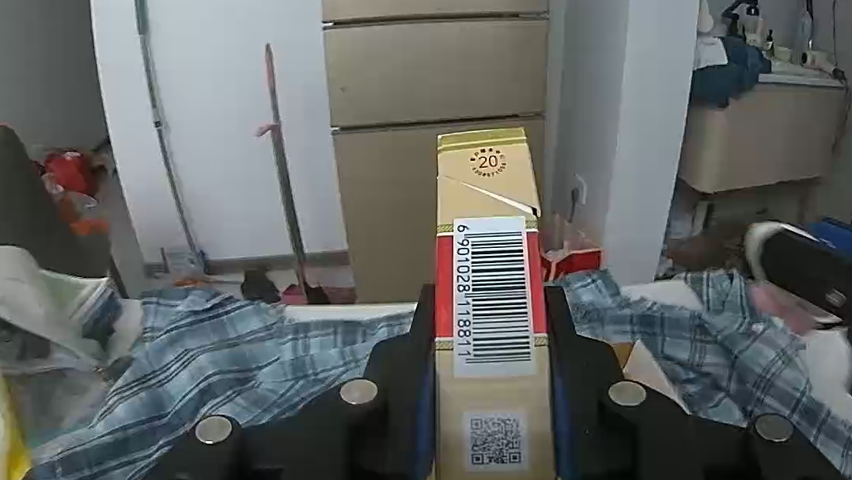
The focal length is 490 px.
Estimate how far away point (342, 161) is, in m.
1.124
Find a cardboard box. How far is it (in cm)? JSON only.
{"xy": [494, 442], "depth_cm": 8.3}
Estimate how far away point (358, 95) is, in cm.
107.7
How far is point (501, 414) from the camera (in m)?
0.085
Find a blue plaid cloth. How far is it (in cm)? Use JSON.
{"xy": [209, 352], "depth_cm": 37.6}
